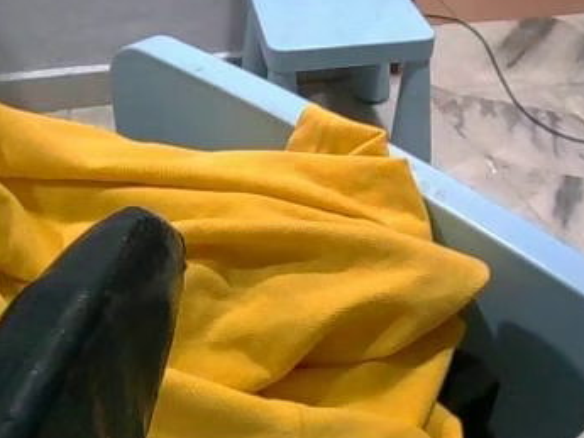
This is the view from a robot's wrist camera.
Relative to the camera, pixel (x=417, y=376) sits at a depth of 10.2 in.
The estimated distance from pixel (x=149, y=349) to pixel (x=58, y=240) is 8.1 in.
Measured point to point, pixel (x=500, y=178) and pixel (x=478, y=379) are 41.7 in apart.
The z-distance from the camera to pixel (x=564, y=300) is 12.7 in.
